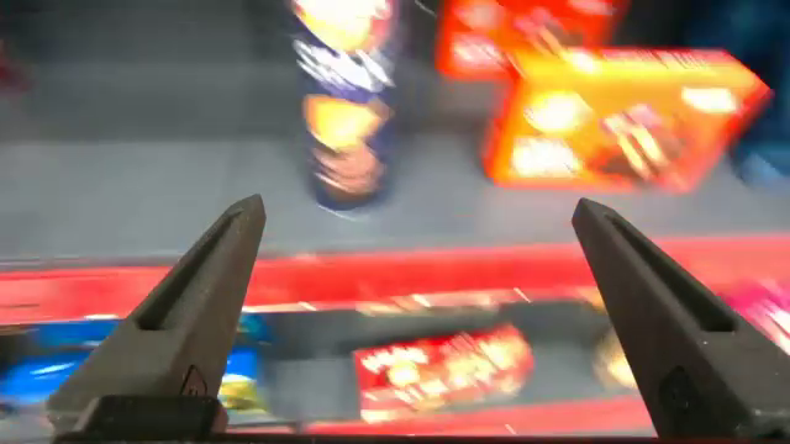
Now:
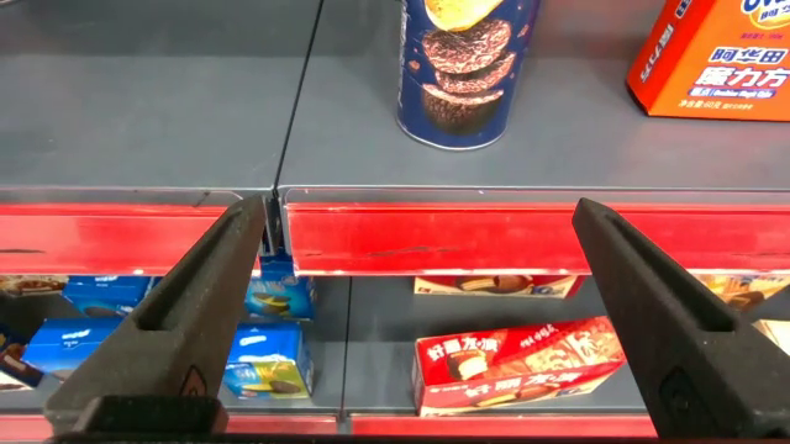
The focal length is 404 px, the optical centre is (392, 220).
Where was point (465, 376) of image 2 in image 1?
[400, 383]
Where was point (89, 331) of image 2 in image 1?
[61, 365]
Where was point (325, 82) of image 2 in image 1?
[260, 162]
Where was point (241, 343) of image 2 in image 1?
hidden
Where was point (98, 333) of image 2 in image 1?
[71, 367]
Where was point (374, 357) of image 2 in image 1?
[325, 372]
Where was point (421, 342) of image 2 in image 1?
[356, 353]
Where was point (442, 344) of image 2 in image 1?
[374, 355]
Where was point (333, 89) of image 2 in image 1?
[266, 168]
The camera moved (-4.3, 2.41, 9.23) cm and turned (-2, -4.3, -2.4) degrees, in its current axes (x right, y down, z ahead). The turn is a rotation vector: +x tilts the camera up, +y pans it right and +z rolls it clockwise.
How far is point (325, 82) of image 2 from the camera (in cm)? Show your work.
Same point in image 1: (260, 162)
Lens distortion: small
Corrected for the turn = (260, 162) rotated by (2, 4.3, 2.4) degrees = (295, 144)
Disparity in y = 144 - 82 = 62 px
Pixels from centre = 144 - 220 = -76 px
Depth = (focal length × move down - pixels from centre × move ahead) / disparity = (404 × 2.41 - (-76) × 9.23) / 62 = (973.64 - (-701.48)) / 62 = 1675.12 / 62 = 27.0 cm
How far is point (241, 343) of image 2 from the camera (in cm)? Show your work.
Same point in image 1: hidden, so can't triangulate
Estimated depth ≈ 46.0 cm
